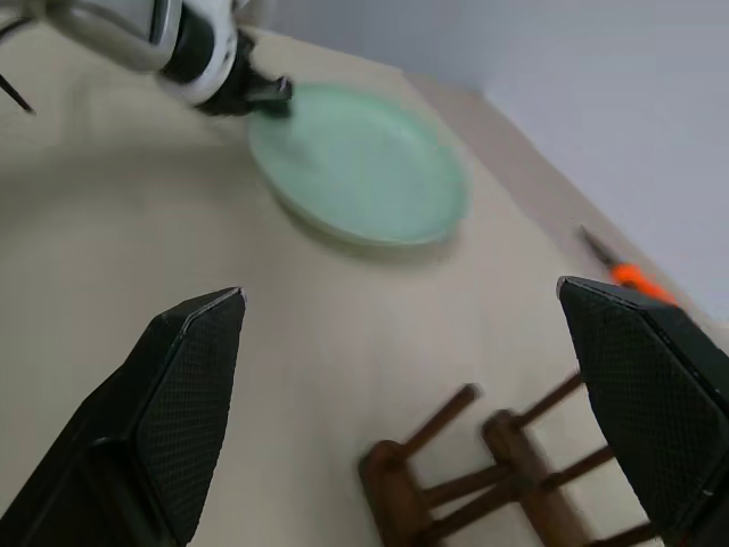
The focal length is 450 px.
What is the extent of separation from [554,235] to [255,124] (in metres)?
0.37

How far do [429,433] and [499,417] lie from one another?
9.9 cm

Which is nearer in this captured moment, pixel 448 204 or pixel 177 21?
pixel 177 21

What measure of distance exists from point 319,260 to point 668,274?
1.623ft

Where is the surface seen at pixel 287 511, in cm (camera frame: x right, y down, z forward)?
(-3.5, 11.7, 22.0)

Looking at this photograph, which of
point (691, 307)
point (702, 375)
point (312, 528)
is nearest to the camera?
point (702, 375)

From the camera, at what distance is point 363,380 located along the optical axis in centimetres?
29.0

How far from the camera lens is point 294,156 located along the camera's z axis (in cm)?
40.0

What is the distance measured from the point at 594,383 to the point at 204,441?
75mm

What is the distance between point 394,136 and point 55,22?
0.34 metres

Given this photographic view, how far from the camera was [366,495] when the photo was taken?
234 mm

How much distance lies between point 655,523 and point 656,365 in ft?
0.08

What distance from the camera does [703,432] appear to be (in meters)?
0.06

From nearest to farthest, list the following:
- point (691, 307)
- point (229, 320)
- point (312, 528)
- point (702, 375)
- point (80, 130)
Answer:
point (702, 375), point (229, 320), point (312, 528), point (80, 130), point (691, 307)

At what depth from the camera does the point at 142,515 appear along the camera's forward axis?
2.41 inches

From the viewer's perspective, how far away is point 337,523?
0.23m

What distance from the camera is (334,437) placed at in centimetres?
25.6

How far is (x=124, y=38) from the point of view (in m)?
0.23

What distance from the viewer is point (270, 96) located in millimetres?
357

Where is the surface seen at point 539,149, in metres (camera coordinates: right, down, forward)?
(0.292, -0.199, 0.721)

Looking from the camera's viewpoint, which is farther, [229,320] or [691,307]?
[691,307]

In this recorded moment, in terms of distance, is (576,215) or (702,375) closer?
(702,375)

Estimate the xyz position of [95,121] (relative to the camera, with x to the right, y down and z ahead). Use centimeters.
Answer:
(-20.9, -12.1, 35.3)
